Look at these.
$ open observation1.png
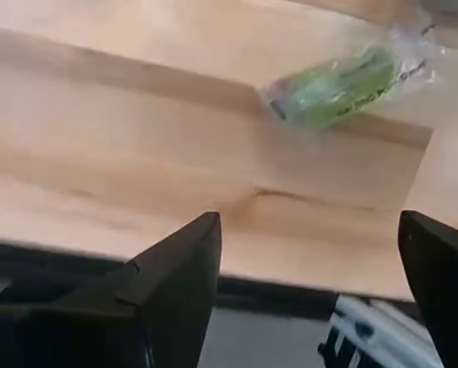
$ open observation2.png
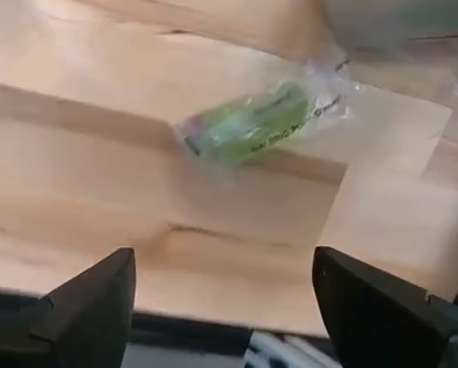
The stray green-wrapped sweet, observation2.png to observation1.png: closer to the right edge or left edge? right edge
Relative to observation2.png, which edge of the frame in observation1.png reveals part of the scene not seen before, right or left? left
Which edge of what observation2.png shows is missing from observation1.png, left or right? right
